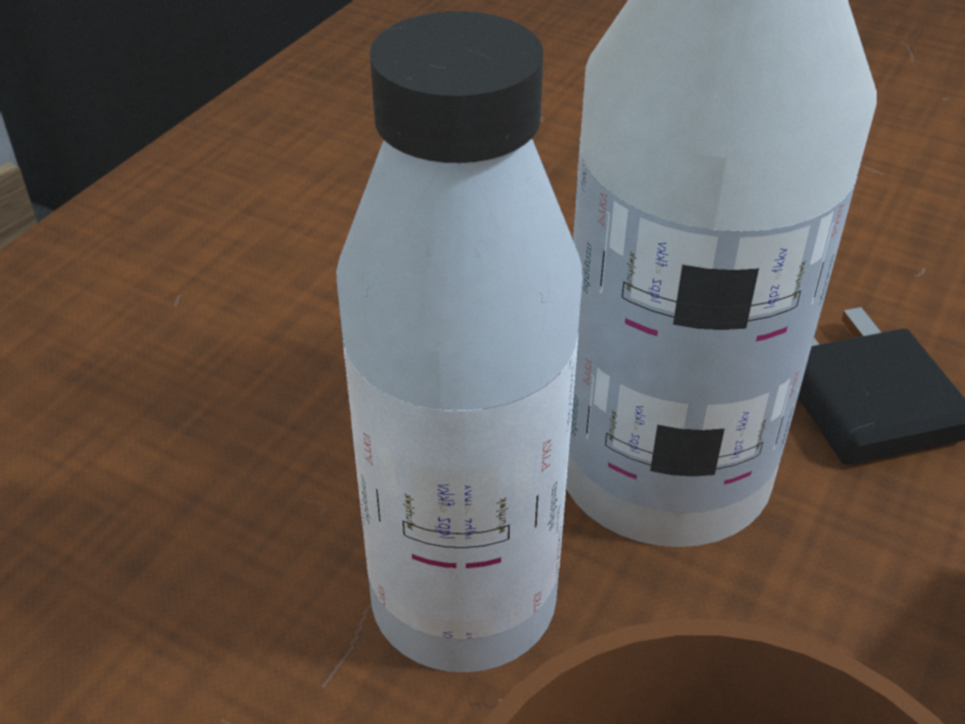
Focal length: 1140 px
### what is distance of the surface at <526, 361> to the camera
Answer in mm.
219 millimetres

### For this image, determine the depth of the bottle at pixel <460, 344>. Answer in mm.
212 millimetres

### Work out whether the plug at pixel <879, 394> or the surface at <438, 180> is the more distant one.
the plug at pixel <879, 394>

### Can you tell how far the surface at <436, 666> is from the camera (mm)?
287 millimetres

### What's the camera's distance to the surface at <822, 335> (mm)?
380 millimetres

